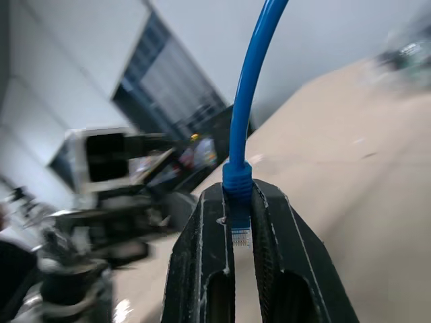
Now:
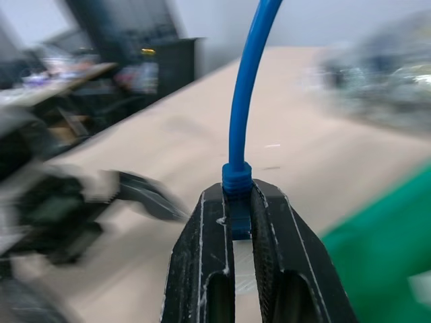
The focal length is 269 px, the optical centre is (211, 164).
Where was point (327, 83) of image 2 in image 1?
[390, 69]
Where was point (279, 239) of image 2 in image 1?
on the gripper
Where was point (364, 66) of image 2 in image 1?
[421, 38]
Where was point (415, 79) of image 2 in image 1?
out of view
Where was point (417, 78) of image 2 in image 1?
out of view
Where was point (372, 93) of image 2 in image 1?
out of view
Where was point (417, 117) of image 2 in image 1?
out of view
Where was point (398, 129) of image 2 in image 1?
out of view
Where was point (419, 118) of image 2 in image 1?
out of view
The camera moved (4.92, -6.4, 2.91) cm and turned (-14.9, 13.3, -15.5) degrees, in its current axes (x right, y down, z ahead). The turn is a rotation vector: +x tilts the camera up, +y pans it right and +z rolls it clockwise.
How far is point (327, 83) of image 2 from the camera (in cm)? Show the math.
In image 1: (390, 69)
Lens distortion: small
With the camera's turn undone = (390, 69) rotated by (14.9, -13.3, 15.5) degrees = (351, 45)
Parallax in y = 45 - 83 = -38 px
Pixels from centre = 45 - 164 = -119 px
Depth = (focal length × move down - pixels from centre × move ahead) / parallax = (269 × (-6.4) - (-119) × 2.91) / (-38) = (-1721.6 - (-346.29)) / (-38) = -1375.31 / (-38) = 36.2 cm
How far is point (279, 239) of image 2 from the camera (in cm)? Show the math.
In image 1: it moves with the camera, so can't triangulate
Depth by eye ≈ 6.3 cm
